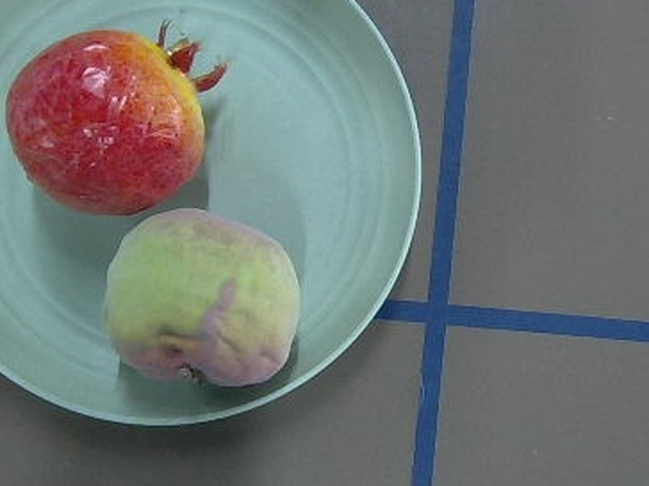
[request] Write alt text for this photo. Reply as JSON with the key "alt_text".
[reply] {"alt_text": "Two pieces of fruit, one shiny and red and one pale green and pink, on a light green plate beside crossing blue lines on a grey surface."}
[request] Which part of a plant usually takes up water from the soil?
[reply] The roots
[request] the depth at the pomegranate seen at (102, 120)?
[reply] Roughly 33.1 cm from the viewpoint.
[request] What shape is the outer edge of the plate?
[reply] The plate's outer edge is round.
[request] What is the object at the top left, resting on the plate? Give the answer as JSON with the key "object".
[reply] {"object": "pomegranate"}
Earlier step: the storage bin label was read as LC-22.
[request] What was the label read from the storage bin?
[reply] LC-22
